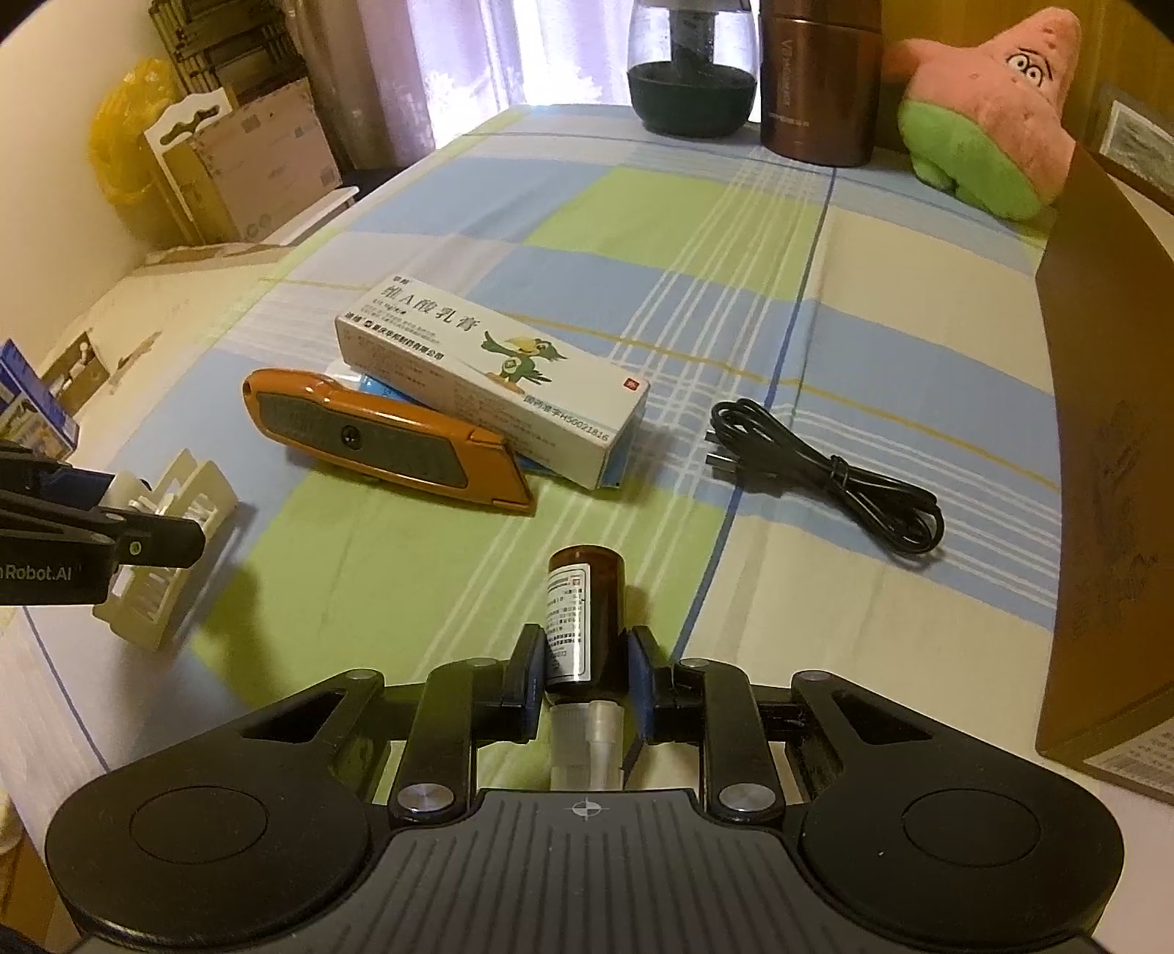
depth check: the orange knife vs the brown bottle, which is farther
The orange knife.
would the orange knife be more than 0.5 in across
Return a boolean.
True
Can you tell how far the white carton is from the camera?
7 in.
